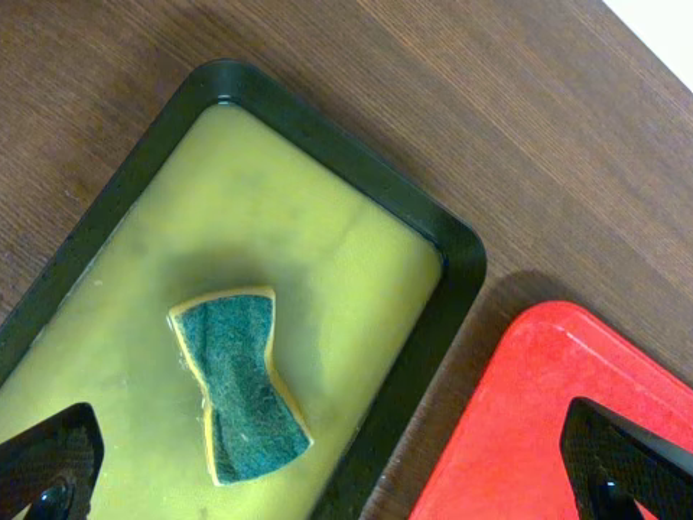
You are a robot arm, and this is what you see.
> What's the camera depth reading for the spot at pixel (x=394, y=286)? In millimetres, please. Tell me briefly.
Estimated at 290 mm.
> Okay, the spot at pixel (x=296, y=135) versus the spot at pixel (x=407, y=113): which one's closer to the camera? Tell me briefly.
Pretty sure it's the spot at pixel (x=296, y=135).
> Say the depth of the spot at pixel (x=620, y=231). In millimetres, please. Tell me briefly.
Close to 354 mm.
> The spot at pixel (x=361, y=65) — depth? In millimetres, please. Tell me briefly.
The depth is 301 mm.
